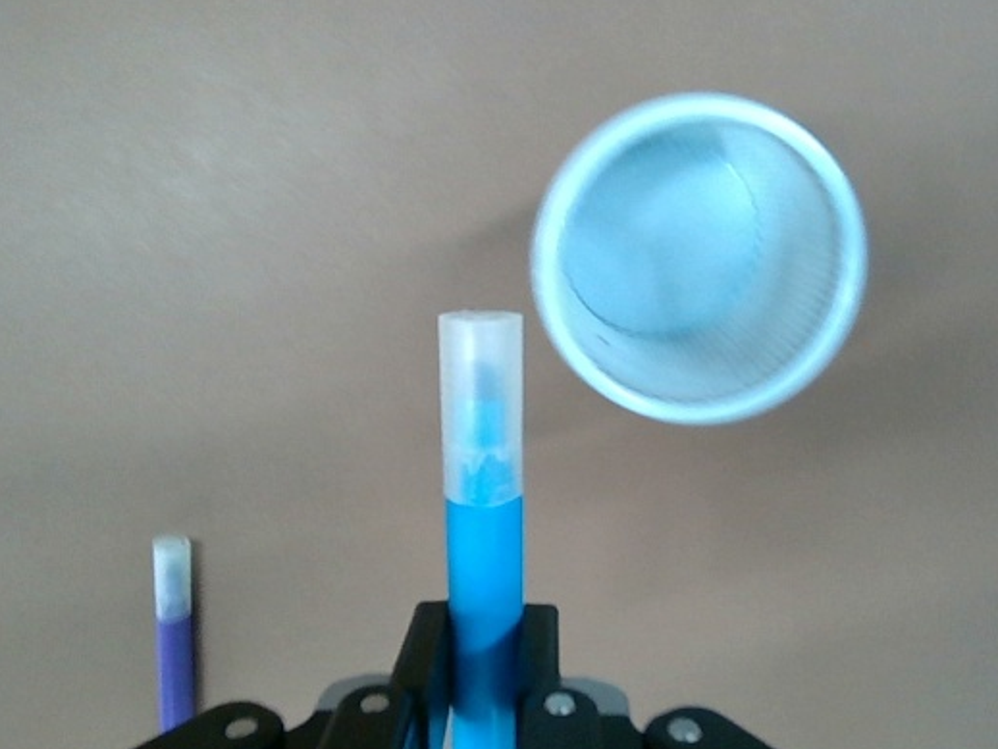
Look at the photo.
**Ignoring the half of the frame that the blue cup is in, which half remains to look at, right or left?**
Left

**On a centred gripper, which side is a bumper pad against the blue cup least needed, left or right?**
Left

